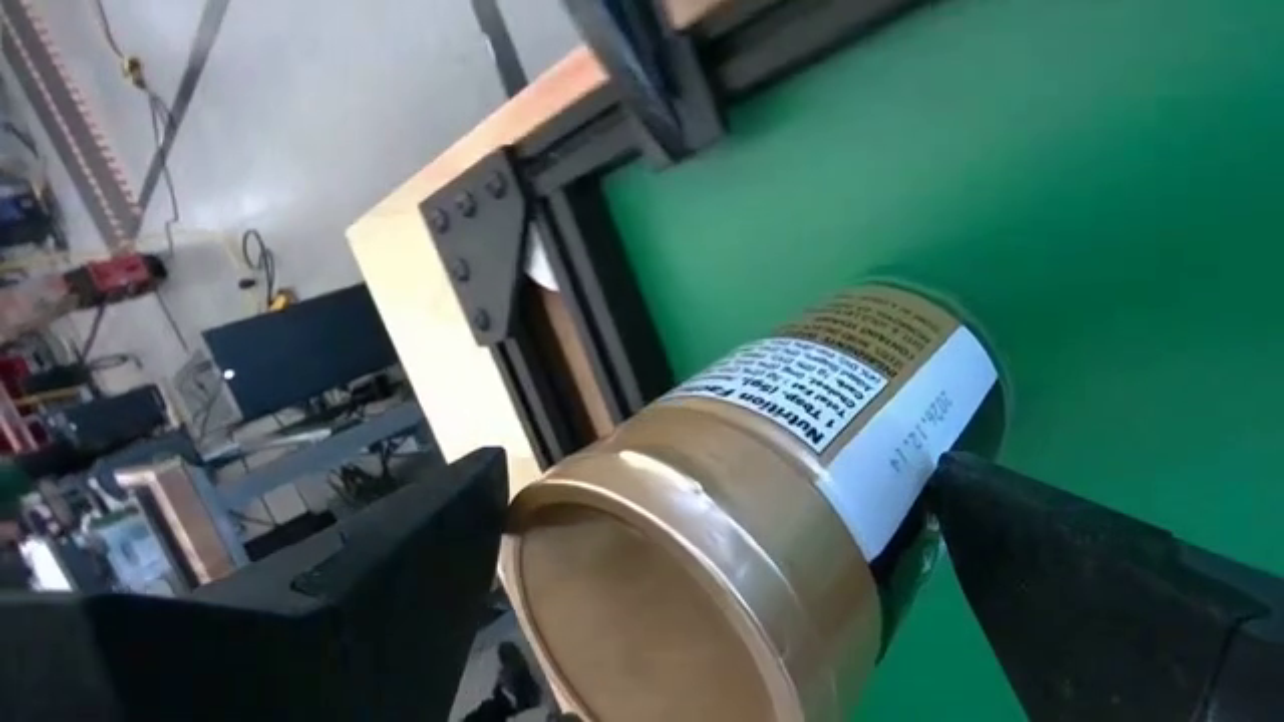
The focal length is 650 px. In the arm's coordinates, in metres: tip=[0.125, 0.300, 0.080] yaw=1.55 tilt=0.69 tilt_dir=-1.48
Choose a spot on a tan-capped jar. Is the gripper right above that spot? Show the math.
Tan-capped jar: at (753, 526)
Where the gripper would land: (890, 339)
Offset right in the picture ≈ 0.018 m (as if seen from straight overhead; perspective puts the point's pixel left of the landing spot)
Offset up in the picture ≈ 0.007 m (as if seen from straight overhead; perspective puts the point's pixel below the landing spot)
Picture right, in the arm's axes = (cos(yaw), sin(yaw)) = (cos(1.55), sin(1.55)) = (0.021, 1.000)
Picture up, in the arm's axes = (-sin(yaw), cos(yaw)) = (-1.000, 0.021)
Move = offset right * picture right + offset up * picture up = 0.018 * (0.021, 1.000) + 0.007 * (-1.000, 0.021) = (-0.007, 0.018) m
Target = tip + move = (0.125, 0.300) + (-0.007, 0.018) = (0.118, 0.318) m
Length of the move = sqrt((-0.007)^2 + 0.018^2) = 0.019 m
Lined up (within 0.02 m)? 0.019 < 0.02, so yes
